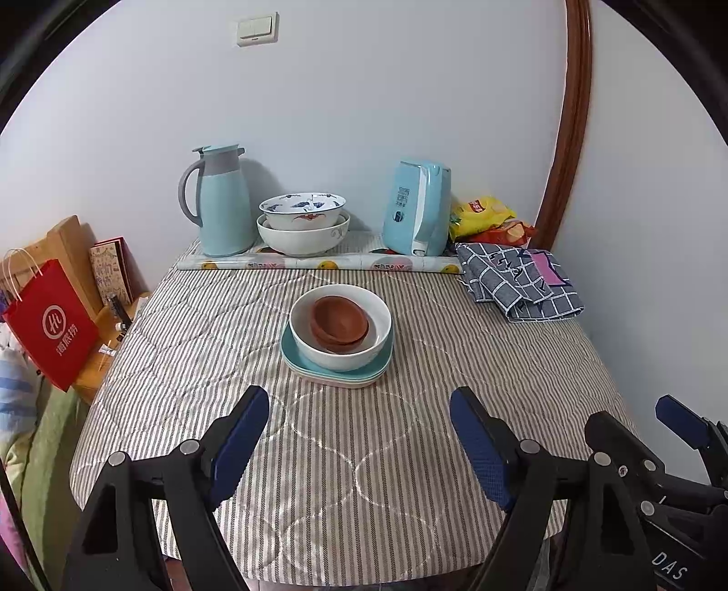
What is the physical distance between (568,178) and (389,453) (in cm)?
81.6

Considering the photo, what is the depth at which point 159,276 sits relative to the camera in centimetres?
71.2

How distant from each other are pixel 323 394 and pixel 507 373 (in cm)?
27.0

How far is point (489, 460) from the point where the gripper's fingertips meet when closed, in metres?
0.07

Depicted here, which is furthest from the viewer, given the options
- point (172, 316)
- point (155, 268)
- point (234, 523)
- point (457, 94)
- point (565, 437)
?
point (155, 268)

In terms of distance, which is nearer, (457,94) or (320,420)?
(320,420)

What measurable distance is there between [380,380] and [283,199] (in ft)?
1.54

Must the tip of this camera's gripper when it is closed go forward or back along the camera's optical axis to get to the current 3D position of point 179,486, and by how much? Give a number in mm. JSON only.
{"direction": "back", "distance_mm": 75}

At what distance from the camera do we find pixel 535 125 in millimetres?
506

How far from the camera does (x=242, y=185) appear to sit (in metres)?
0.51

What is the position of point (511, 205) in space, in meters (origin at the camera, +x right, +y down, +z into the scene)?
(0.435, -0.315, 0.669)

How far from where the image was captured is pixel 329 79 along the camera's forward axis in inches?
17.63

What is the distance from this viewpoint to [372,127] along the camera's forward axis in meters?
0.53

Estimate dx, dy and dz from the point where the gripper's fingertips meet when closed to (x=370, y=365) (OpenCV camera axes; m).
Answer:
(0.014, 0.025, 0.200)

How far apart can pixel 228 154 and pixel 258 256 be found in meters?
0.23

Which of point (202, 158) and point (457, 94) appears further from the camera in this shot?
point (457, 94)

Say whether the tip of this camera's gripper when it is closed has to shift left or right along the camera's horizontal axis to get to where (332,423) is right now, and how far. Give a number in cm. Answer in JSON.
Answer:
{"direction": "left", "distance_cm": 3.1}

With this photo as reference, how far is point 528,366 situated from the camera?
389mm

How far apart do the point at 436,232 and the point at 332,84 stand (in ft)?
1.34

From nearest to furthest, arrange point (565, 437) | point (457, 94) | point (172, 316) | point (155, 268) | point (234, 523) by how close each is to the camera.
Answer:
point (234, 523), point (565, 437), point (172, 316), point (457, 94), point (155, 268)

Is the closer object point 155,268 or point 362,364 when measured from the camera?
point 362,364

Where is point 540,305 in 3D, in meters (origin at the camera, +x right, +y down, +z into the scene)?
(0.372, -0.022, 0.487)

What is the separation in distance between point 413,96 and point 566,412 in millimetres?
694

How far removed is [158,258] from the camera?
67.4 cm

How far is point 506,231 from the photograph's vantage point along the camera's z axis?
551 millimetres

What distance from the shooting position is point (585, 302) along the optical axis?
1.854 feet

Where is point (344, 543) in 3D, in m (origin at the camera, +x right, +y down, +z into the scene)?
(-0.014, 0.222, 0.205)
